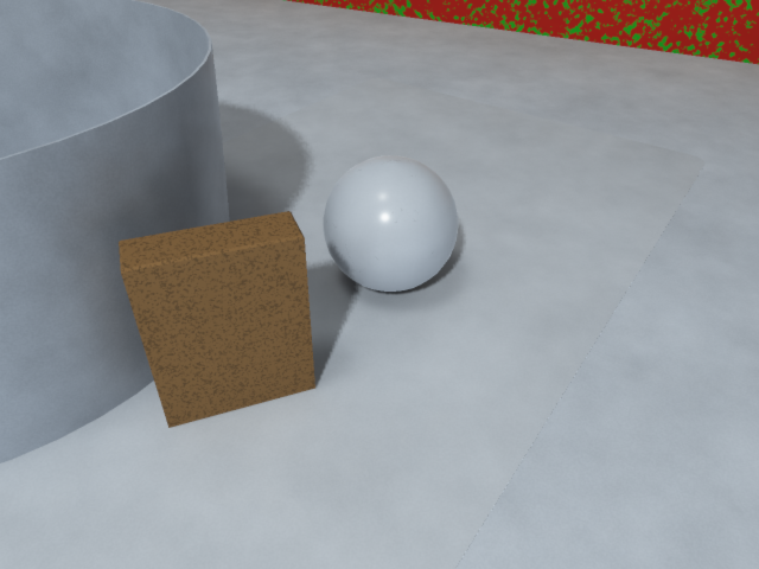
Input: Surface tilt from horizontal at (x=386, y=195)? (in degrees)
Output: 36
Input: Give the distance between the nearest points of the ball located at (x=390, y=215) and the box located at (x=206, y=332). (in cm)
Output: 4
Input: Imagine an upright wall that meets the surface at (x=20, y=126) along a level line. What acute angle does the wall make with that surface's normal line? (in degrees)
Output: 87
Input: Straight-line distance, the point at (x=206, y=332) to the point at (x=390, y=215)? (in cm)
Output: 10
